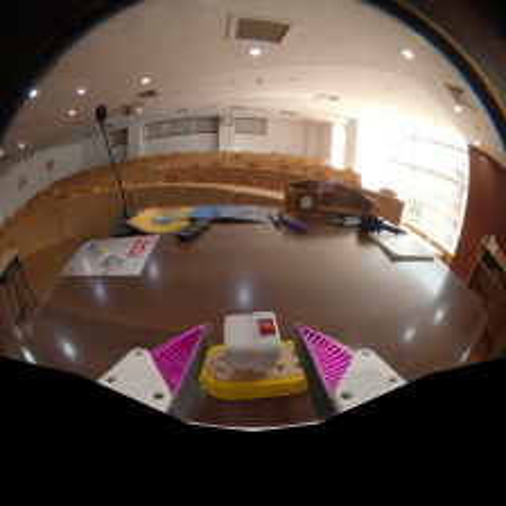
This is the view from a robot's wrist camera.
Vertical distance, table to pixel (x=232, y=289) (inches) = 0.0
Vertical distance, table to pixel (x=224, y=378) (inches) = 1.4
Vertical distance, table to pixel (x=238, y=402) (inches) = 0.0
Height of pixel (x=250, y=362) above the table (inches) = 2.9
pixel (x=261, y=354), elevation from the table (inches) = 3.5
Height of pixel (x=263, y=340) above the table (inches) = 3.8
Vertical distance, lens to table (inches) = 9.0
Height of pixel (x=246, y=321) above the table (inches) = 3.8
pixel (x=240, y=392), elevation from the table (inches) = 0.9
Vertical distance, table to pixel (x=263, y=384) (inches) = 1.4
